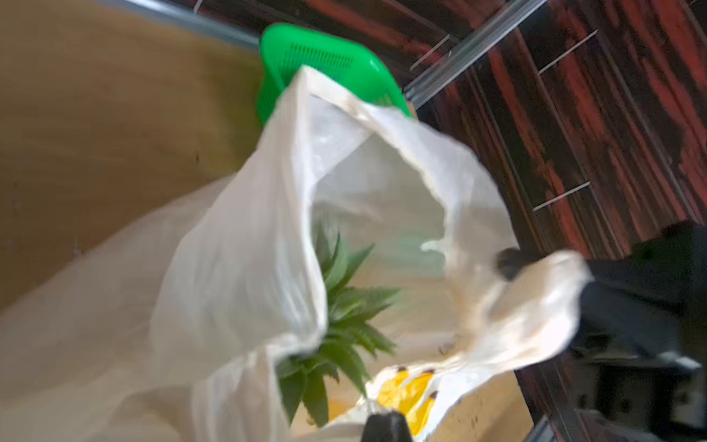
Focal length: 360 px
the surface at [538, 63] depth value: 67.9 centimeters
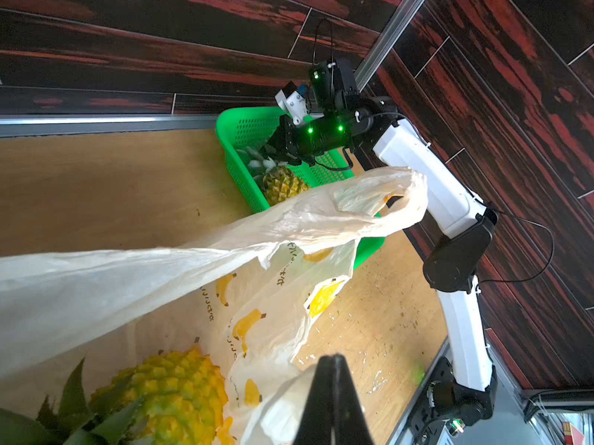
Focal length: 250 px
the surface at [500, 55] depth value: 49.9 centimeters
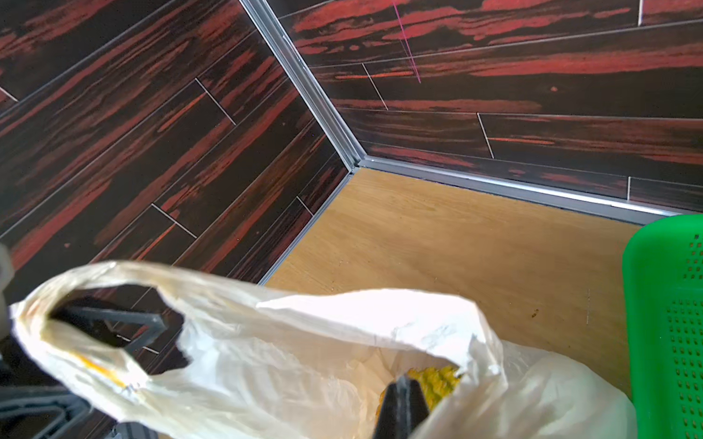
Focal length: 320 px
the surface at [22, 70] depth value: 57.1 centimeters
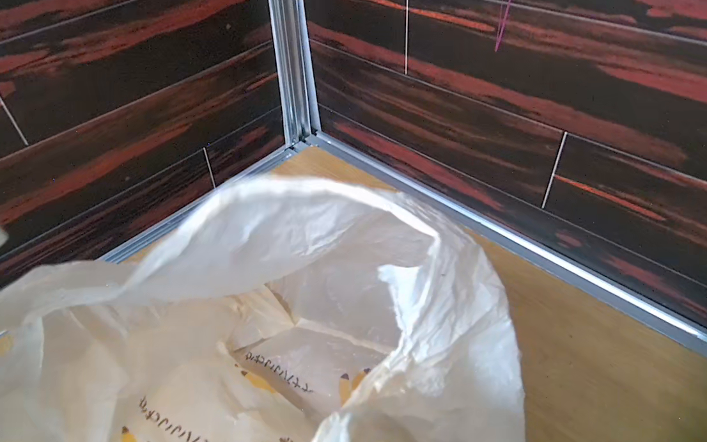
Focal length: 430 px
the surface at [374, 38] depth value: 64.6 centimeters
